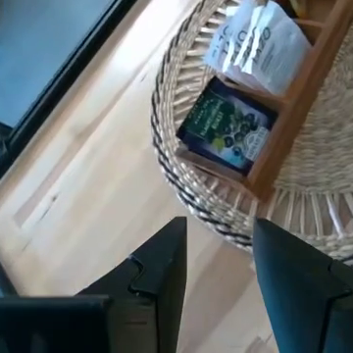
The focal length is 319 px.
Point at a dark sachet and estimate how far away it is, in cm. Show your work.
Pixel: (224, 127)
Opposite edges: (192, 107), (261, 147)
Span in the image = sqrt((261 - 192)^2 + (147 - 107)^2) = 80 px
Physical span: about 7.1 cm
Depth = focal length * physical span / span in the image = 319 * 7.1 / 80 = 28.3 cm
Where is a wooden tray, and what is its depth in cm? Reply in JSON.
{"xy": [293, 118], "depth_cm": 28.7}
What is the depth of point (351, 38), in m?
0.32
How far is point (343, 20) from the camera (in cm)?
29.1
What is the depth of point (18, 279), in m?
0.40
